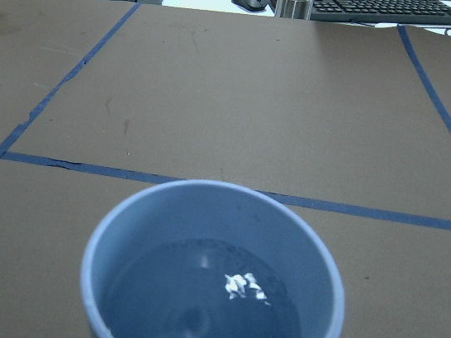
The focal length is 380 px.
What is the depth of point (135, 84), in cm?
41.8
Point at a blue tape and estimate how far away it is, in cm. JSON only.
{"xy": [402, 30], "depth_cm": 56.8}
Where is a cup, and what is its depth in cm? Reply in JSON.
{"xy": [207, 282], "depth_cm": 17.7}
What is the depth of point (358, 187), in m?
0.305
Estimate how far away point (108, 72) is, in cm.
43.7
